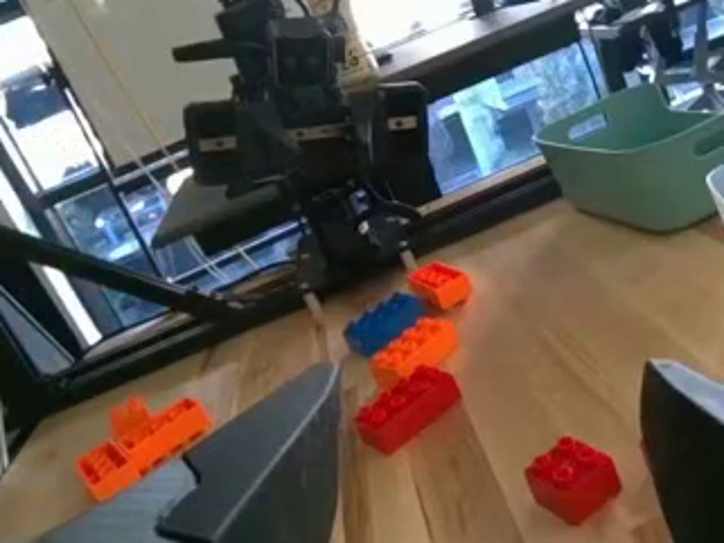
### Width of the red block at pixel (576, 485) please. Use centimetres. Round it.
4 cm

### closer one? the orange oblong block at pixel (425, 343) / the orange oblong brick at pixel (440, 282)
The orange oblong block

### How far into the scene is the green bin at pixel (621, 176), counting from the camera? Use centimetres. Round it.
58 cm

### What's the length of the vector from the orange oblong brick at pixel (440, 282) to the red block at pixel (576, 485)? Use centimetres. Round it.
30 cm

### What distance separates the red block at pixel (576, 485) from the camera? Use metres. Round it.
0.34 m

